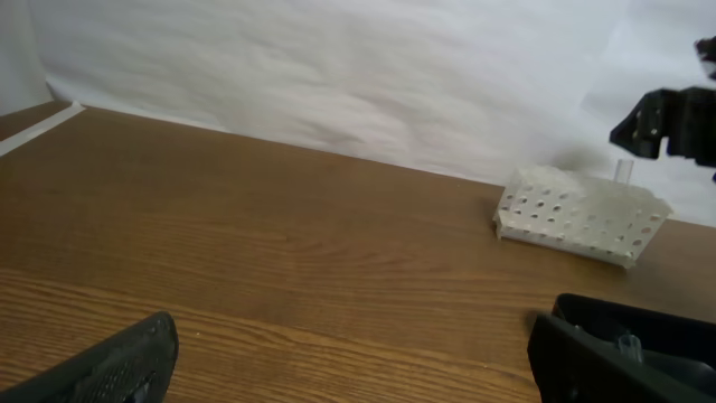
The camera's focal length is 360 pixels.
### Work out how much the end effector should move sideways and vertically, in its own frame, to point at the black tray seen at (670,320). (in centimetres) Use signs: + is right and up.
(+28.4, -17.2)

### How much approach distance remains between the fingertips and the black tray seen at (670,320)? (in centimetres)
19.6

